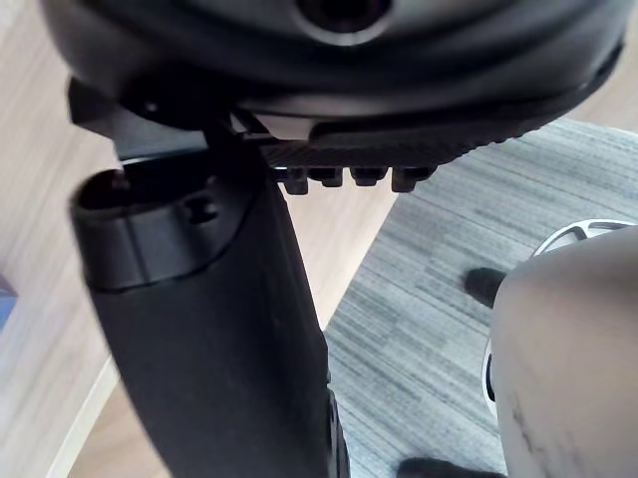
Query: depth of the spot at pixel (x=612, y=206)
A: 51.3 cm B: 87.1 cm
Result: A
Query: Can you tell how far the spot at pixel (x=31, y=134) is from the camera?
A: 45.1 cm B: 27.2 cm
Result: B
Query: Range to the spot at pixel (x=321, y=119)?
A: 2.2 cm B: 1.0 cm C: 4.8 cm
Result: C
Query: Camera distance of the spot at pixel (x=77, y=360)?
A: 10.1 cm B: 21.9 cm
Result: B
